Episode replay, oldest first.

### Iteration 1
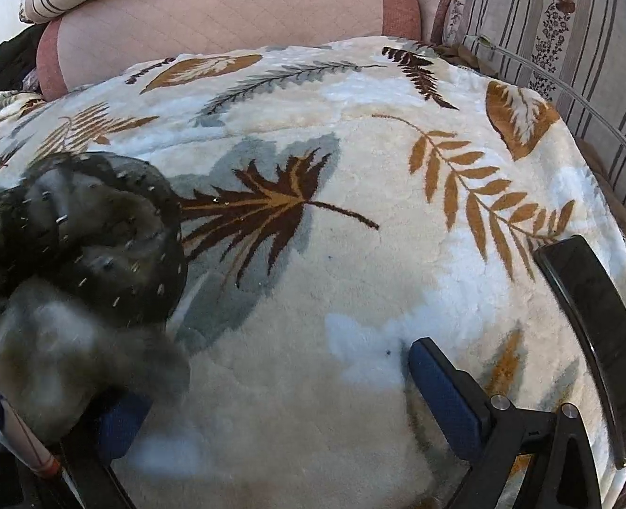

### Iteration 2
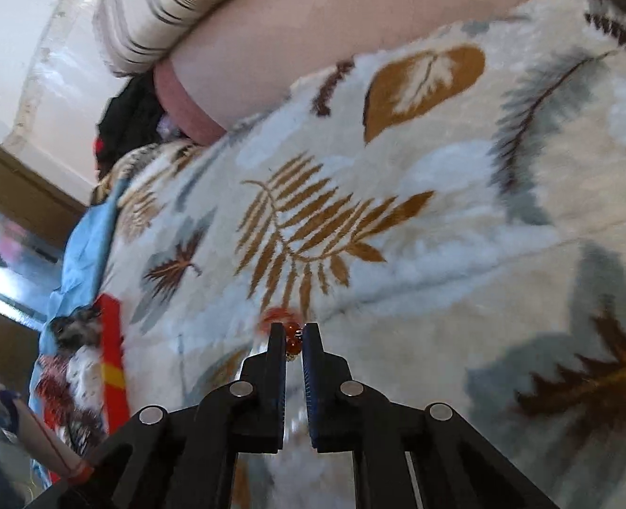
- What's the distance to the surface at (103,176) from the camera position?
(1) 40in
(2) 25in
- (2)
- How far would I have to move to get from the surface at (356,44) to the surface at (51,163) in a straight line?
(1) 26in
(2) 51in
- (2)
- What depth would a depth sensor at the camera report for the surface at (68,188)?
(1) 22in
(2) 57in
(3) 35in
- (3)
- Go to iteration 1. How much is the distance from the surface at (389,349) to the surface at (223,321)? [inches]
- 3in.
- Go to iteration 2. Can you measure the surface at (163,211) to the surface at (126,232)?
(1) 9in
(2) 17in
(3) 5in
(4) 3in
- (3)
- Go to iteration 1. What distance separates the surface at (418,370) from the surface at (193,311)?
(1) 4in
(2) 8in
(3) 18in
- (1)
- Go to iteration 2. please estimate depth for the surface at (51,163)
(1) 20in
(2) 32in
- (2)
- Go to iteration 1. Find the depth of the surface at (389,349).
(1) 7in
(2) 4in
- (2)
